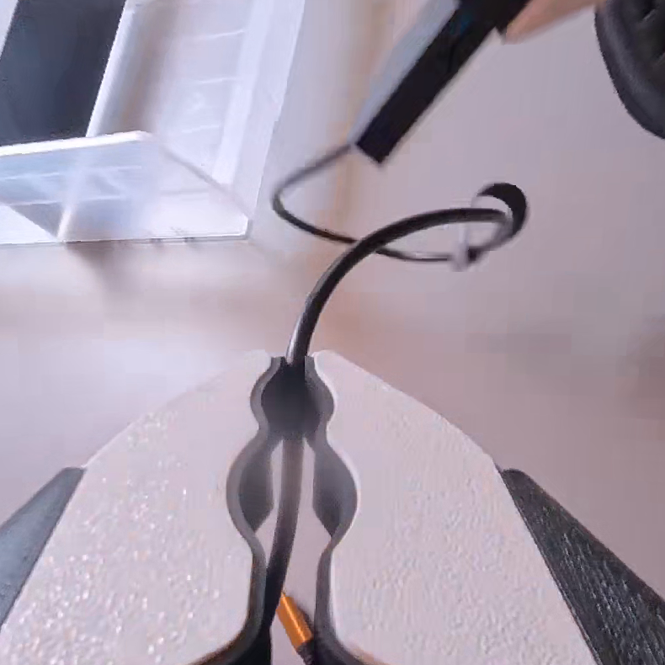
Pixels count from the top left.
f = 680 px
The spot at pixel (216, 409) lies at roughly 0.106 meters from the camera.
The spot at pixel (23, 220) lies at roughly 0.400 meters from the camera.
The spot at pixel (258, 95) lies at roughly 0.362 meters from the camera.
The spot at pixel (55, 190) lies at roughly 0.353 meters from the camera.
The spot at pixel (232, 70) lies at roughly 0.438 meters from the camera.
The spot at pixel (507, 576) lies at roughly 0.078 meters from the camera.
